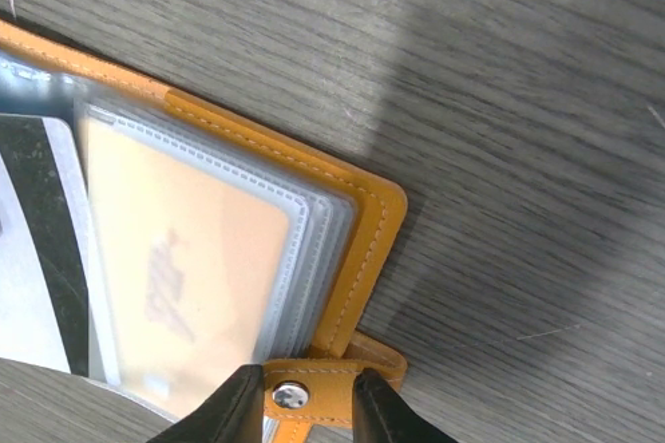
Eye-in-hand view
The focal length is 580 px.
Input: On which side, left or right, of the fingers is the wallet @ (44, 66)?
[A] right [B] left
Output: [B]
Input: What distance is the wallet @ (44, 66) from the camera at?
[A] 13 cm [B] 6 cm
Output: [A]
